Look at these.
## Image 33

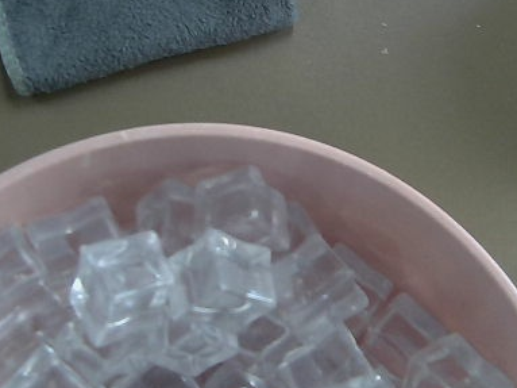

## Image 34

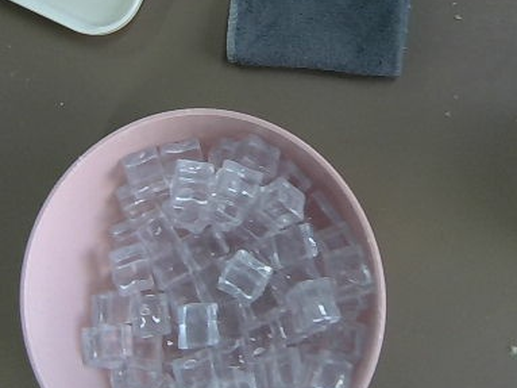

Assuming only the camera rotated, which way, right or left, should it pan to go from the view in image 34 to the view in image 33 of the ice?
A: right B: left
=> A: right
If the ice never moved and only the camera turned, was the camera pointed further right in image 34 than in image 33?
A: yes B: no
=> B: no
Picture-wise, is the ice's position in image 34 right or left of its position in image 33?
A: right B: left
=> A: right
